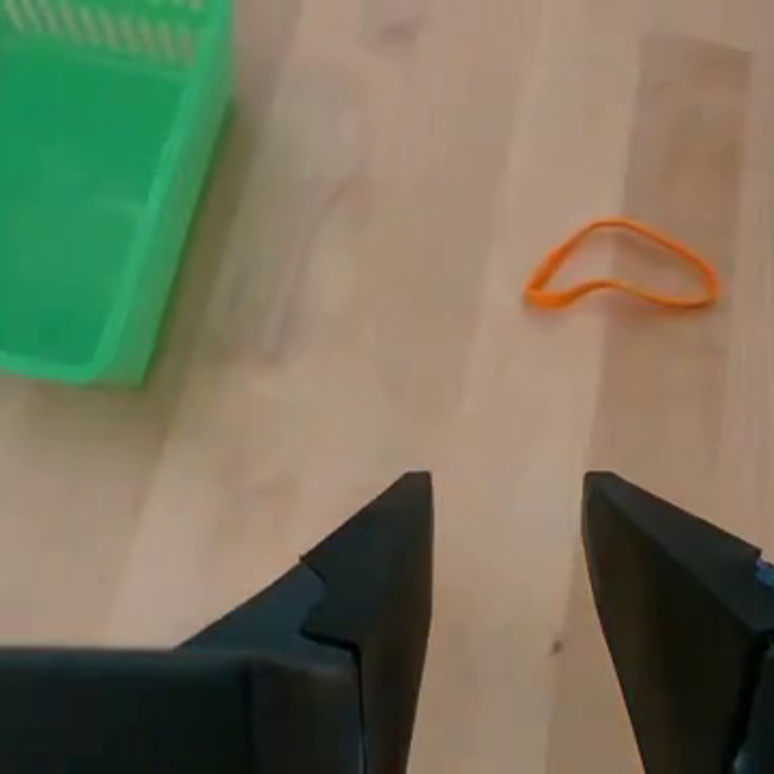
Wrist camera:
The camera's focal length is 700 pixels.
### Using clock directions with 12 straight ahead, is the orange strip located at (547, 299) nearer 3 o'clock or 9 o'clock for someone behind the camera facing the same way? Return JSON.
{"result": "3 o'clock"}

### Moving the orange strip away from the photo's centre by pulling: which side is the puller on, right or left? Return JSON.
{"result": "right"}

